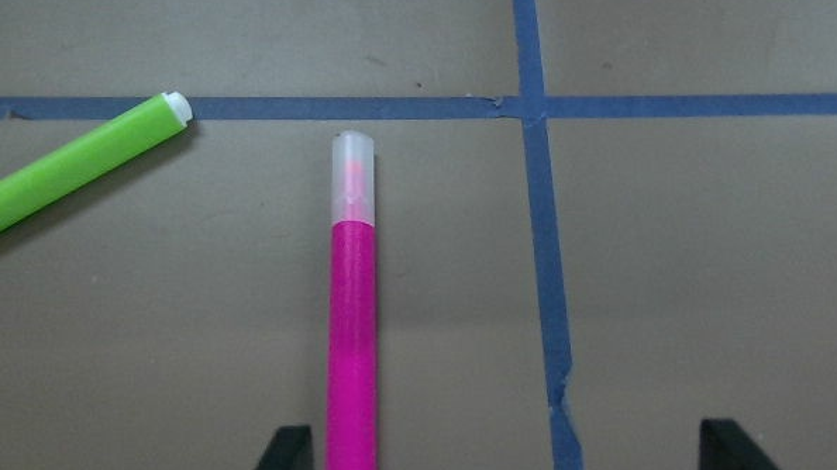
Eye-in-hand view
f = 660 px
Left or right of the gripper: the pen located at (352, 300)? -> Left.
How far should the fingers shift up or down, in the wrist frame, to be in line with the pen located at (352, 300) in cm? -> 1.9 cm up.
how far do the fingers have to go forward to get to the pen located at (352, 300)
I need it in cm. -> ~6.6 cm.
